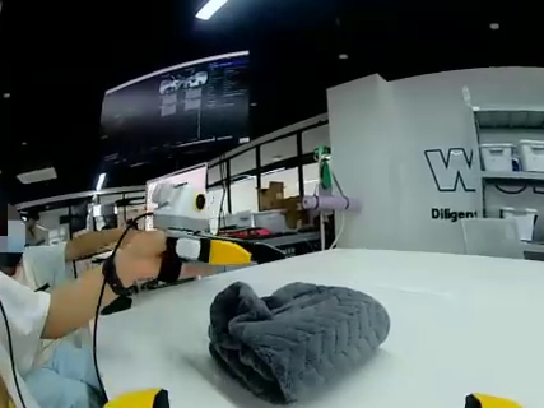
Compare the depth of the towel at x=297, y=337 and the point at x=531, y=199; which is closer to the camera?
The towel at x=297, y=337.
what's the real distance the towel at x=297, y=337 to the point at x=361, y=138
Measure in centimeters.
284.6 cm.
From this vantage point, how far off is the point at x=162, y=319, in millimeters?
429 mm.
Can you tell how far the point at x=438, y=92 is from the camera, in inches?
86.5 in.
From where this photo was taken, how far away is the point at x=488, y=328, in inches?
9.7 in.
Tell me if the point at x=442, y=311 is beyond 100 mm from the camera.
Yes.
